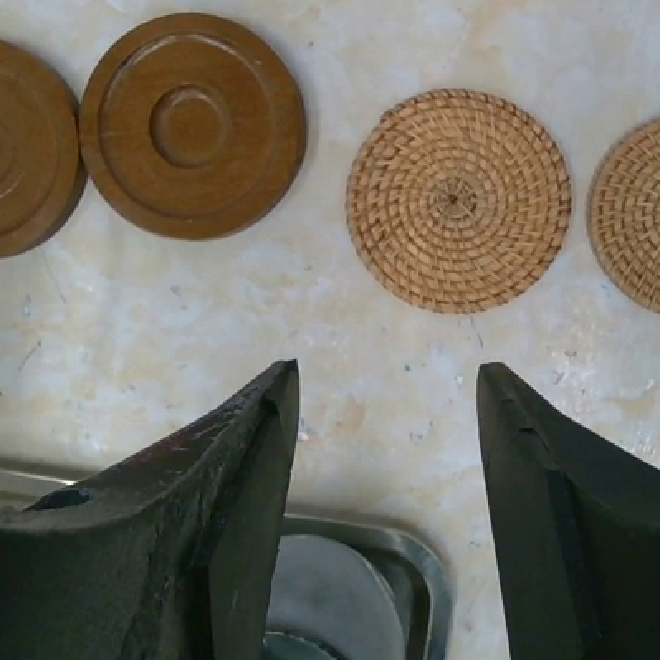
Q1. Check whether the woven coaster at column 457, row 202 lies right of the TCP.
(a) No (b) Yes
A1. (b)

